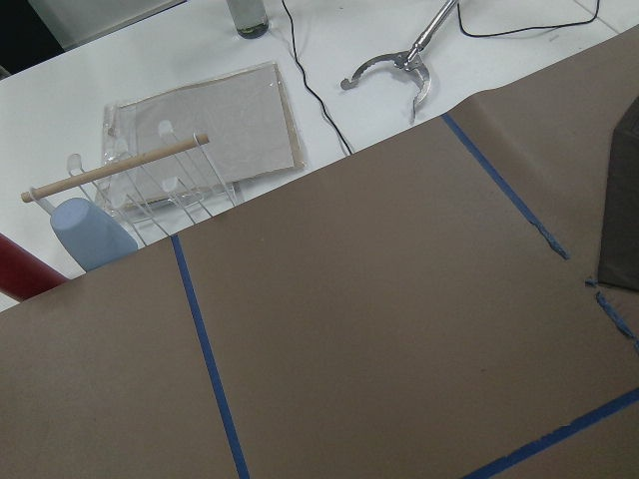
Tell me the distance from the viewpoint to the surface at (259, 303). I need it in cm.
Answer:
The surface at (259, 303) sits 54.6 cm from the camera.
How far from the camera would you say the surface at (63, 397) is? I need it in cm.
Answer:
The camera sees the surface at (63, 397) at a depth of 52.8 cm.
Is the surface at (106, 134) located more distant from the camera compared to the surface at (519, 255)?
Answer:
Yes.
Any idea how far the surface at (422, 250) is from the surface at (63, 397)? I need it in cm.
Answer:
The vector from the surface at (422, 250) to the surface at (63, 397) has a length of 44.6 cm.
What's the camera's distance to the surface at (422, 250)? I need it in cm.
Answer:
The distance from the camera to the surface at (422, 250) is 54.3 cm.
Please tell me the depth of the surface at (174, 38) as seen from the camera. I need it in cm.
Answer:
In camera coordinates, the surface at (174, 38) has a depth of 99.6 cm.
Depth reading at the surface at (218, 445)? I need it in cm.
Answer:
The scene depth at the surface at (218, 445) is 47.5 cm.
